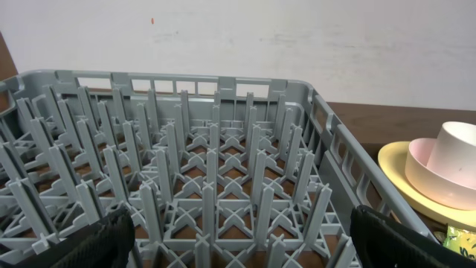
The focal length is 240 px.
left/right shift for the cup at (451, 160)	Right 27.4 cm
approach-axis distance from the jaw tips to the cup at (451, 160)	19.2 cm
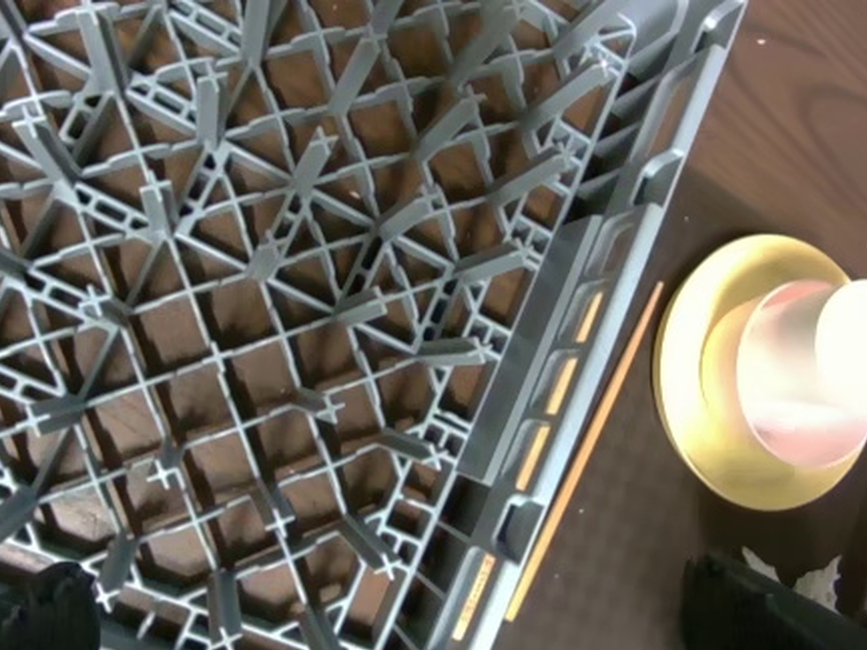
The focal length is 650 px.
left/right shift for the wooden chopstick	Right 17.5 cm
approach-axis distance from the jaw tips to the wooden chopstick	32.9 cm
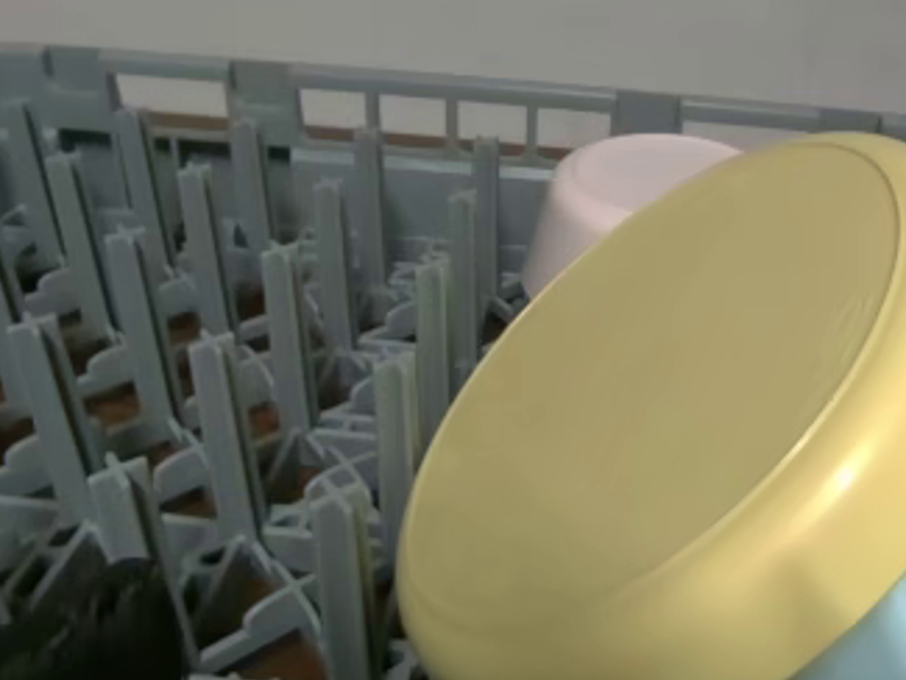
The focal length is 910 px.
left/right shift for the yellow plate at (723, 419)	Right 3.1 cm
approach-axis distance from the jaw tips to the yellow plate	8.3 cm
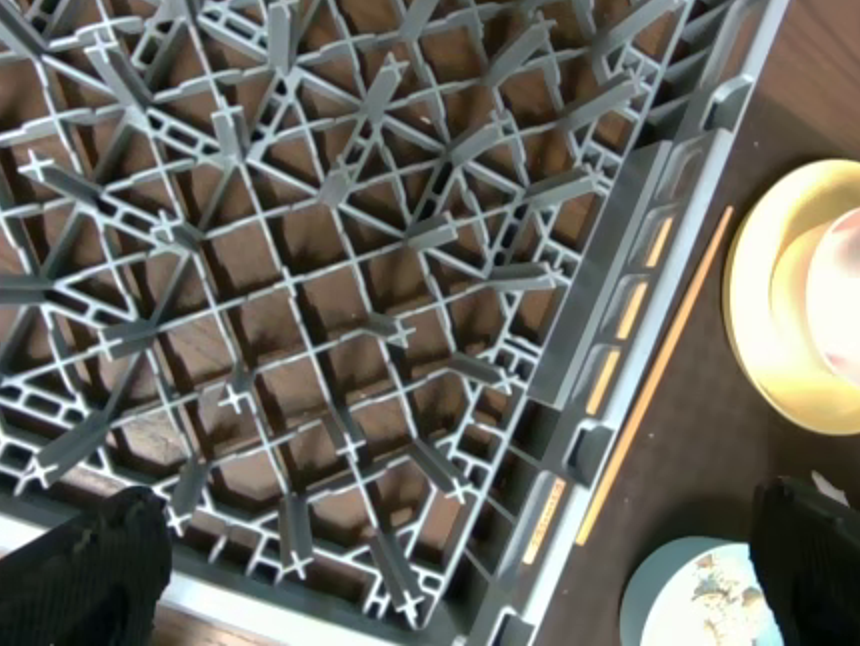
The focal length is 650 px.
left/right shift for the wooden chopstick	Right 17.2 cm
approach-axis distance from the jaw tips to the wooden chopstick	32.5 cm
